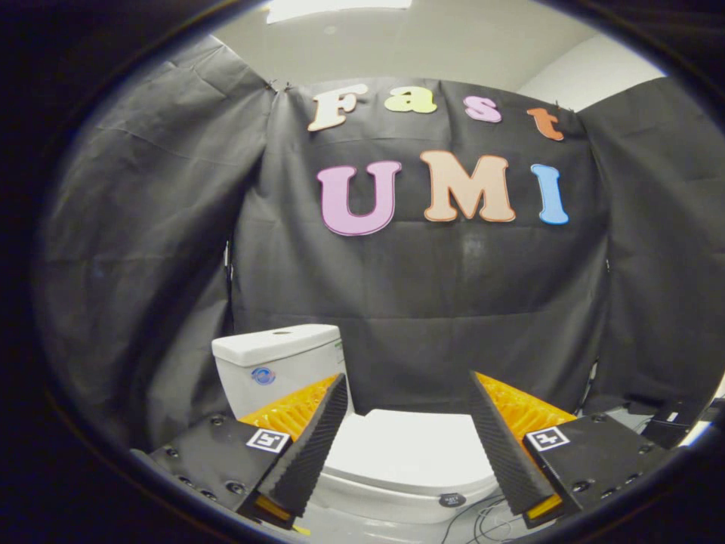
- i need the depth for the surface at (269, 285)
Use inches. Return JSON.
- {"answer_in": 33.4}
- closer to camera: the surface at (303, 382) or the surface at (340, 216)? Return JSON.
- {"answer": "surface at (303, 382)"}
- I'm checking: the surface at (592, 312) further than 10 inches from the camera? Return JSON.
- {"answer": true}
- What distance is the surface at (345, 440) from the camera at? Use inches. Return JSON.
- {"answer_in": 17.1}
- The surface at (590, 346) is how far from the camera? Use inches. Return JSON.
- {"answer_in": 27.2}
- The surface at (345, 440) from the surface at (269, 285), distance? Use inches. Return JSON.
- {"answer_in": 24.5}
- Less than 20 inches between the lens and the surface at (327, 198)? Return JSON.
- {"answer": false}
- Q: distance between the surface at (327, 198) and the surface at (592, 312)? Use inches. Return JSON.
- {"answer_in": 47.4}
